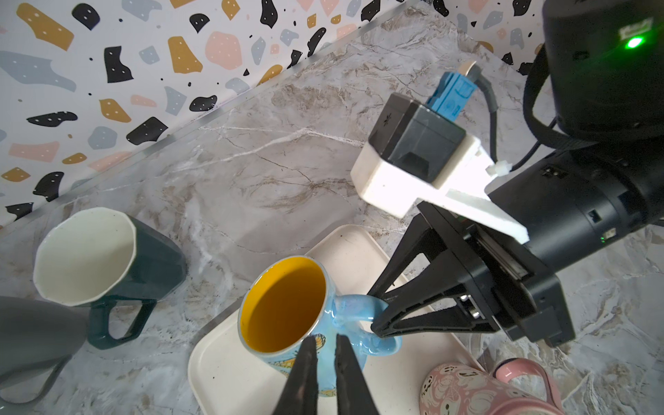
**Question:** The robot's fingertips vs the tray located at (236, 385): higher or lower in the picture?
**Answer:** higher

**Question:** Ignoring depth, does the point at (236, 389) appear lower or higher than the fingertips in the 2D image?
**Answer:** lower

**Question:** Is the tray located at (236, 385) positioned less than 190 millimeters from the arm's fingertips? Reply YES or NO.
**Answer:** NO

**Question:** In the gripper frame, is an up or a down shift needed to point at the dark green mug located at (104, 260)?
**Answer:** down

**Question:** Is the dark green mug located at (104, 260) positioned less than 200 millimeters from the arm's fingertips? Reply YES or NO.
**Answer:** NO

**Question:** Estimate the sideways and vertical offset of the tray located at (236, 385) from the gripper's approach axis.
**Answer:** left by 104 millimeters, down by 195 millimeters

